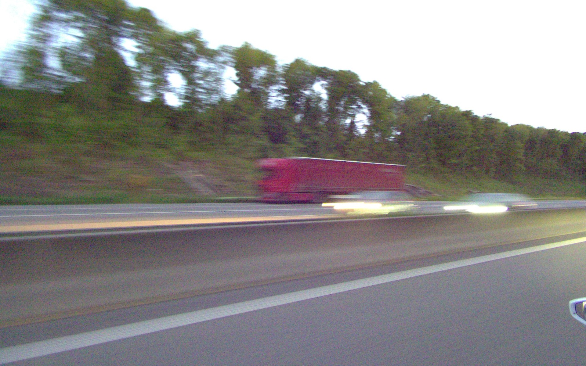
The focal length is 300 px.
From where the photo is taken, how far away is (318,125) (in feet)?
222

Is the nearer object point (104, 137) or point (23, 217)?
point (23, 217)

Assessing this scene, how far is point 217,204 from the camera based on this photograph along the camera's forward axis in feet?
78.2

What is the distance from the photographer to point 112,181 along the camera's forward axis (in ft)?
111

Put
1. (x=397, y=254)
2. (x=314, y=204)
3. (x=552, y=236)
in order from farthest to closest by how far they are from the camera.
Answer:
(x=314, y=204) > (x=552, y=236) > (x=397, y=254)

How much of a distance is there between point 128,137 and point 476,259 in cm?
5227

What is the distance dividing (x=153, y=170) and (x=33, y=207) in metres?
21.9

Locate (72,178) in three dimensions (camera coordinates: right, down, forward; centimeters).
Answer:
(-2399, -72, 3238)

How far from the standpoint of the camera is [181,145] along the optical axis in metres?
45.3

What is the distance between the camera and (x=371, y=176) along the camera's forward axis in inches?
1221

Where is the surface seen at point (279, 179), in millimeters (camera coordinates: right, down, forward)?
(-1362, -487, 25877)

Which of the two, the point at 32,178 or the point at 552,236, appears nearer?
the point at 552,236

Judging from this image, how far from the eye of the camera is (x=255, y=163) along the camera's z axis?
5109 cm

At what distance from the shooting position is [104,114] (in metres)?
51.0

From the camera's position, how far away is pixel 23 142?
33.3m

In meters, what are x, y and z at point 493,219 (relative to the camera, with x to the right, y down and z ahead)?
(5.39, 0.89, 8.14)

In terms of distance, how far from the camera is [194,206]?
21179mm

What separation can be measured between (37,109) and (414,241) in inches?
2050

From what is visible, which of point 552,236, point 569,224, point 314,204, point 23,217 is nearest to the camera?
point 552,236

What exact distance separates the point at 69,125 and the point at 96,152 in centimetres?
432

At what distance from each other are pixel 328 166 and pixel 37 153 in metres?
33.8

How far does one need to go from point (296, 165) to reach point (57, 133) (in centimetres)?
3205

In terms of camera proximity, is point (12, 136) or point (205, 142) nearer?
point (12, 136)
